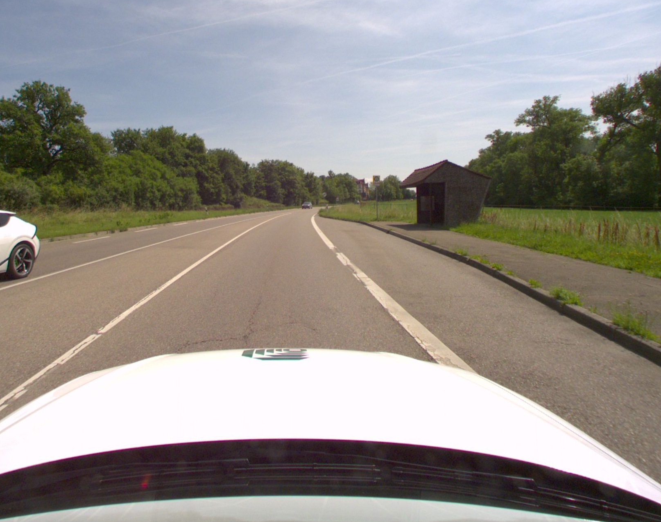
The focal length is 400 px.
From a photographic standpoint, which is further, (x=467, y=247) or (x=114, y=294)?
(x=467, y=247)

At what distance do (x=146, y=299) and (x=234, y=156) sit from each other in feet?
213

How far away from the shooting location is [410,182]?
21.5 m

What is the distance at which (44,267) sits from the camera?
8329 mm

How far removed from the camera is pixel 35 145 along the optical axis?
2747cm

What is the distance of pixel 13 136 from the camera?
96.5ft

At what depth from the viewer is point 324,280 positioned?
7.94m

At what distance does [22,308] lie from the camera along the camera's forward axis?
559 centimetres

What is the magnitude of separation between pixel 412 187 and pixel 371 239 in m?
8.75

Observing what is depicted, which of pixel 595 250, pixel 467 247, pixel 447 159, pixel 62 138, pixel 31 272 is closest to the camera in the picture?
pixel 31 272

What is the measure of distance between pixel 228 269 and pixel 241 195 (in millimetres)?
61897

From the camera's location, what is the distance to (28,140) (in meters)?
27.2

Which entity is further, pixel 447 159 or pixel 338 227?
pixel 338 227

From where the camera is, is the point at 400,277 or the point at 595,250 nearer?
the point at 400,277

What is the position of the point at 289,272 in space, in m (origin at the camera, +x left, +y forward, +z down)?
(0.95, 8.91, 0.22)

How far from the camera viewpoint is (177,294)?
21.6ft

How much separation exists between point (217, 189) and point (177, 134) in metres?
11.5

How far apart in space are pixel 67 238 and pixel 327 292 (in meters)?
15.6

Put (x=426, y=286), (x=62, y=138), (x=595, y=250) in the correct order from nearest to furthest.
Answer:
(x=426, y=286) < (x=595, y=250) < (x=62, y=138)

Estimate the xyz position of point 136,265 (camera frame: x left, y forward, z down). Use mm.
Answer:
(4918, 9567, 143)

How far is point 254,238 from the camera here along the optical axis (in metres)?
16.7

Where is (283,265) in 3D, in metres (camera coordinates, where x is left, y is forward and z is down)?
(1.19, 9.78, 0.09)

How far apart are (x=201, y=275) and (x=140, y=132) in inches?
1913
